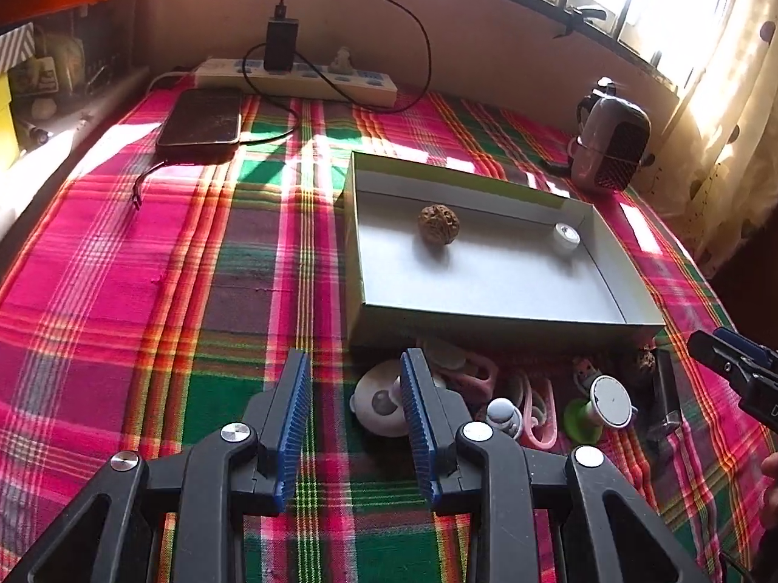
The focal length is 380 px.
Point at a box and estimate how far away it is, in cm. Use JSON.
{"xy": [500, 289], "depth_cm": 24.9}
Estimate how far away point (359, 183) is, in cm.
29.0
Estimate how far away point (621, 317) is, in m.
0.254
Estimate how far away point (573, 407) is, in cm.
18.6
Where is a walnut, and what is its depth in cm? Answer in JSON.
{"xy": [439, 223], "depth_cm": 25.4}
